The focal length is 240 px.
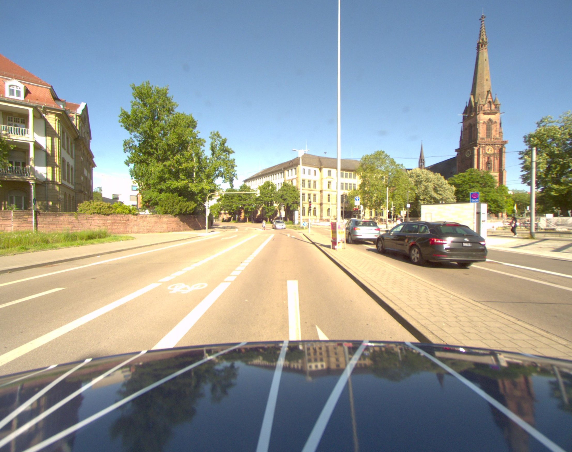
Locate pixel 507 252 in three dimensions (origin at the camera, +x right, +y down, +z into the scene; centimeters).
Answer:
(1105, 132, 1175)

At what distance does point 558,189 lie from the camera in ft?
124

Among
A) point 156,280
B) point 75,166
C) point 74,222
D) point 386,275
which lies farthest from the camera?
point 75,166

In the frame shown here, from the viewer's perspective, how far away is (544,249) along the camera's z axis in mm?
13657

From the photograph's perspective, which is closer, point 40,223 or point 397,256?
point 397,256

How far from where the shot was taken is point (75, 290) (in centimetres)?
610

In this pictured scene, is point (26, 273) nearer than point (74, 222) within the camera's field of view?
Yes

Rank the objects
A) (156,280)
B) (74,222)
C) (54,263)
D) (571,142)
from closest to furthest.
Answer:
(156,280)
(54,263)
(74,222)
(571,142)

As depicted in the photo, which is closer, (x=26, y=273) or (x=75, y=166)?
(x=26, y=273)

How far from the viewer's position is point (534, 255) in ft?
35.8

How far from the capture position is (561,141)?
133ft

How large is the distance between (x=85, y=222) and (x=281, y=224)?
24.9 metres

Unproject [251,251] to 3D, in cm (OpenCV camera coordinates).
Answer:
(-187, 140, 1299)

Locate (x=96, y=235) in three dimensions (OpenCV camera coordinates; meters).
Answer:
(-13.73, 0.71, 17.17)

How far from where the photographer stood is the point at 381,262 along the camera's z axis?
893 cm

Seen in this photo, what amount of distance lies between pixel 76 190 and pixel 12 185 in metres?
12.0

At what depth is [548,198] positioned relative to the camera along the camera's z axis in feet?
135

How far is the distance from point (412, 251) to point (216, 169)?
104ft

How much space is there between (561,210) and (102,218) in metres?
70.2

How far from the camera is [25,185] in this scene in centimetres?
2833

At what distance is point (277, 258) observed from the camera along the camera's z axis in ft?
34.0

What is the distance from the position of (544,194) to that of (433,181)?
21.0 meters

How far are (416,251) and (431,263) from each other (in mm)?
825
